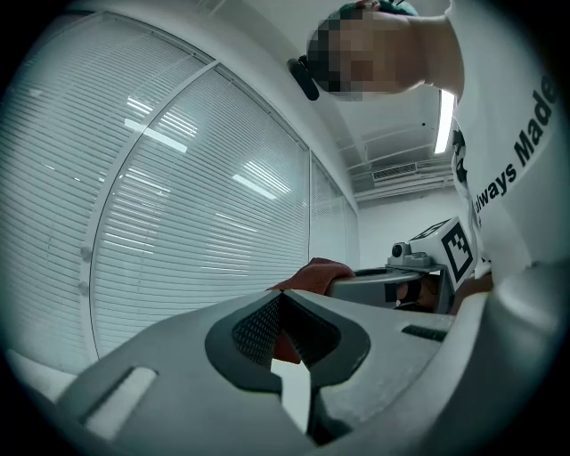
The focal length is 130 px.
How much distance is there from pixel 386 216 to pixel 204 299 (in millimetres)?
3757

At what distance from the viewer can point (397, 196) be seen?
2.894 m

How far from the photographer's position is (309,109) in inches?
59.69

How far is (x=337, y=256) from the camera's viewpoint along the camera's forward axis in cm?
154.6

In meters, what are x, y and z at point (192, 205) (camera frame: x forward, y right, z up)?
(0.435, -0.346, 0.080)

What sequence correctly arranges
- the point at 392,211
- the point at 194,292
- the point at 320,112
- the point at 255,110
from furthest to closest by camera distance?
the point at 392,211 > the point at 320,112 > the point at 255,110 > the point at 194,292

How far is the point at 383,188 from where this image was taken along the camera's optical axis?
263.6 centimetres

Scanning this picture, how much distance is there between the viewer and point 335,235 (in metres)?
1.544

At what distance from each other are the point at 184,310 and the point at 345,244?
1933 millimetres

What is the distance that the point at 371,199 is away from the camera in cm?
294.3

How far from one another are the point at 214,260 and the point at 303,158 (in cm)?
111.8

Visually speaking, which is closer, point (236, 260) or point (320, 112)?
point (236, 260)

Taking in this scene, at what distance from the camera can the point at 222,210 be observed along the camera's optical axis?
529 mm

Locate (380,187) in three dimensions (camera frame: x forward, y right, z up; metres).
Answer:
(2.684, 2.187, 0.914)

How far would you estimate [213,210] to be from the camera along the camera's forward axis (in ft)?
1.633

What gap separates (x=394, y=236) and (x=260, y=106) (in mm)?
3465

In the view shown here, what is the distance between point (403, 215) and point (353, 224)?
1.574 metres

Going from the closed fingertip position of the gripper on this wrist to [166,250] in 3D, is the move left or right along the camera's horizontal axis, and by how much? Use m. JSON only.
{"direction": "left", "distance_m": 0.397}

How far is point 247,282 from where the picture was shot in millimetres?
578

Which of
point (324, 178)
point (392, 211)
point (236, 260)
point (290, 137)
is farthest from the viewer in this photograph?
point (392, 211)

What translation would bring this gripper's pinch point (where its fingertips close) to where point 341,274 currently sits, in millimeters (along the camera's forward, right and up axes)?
(34, 56, -2)

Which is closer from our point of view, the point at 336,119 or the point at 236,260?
the point at 236,260

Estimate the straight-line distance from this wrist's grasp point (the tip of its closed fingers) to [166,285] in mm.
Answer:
475

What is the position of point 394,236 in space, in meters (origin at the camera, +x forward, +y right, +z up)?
(2.634, 2.528, -0.226)

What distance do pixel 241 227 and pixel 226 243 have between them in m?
0.104

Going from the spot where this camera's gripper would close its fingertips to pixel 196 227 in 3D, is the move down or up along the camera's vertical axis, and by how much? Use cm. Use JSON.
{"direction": "up", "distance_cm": 5.1}

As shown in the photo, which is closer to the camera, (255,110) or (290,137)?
(255,110)
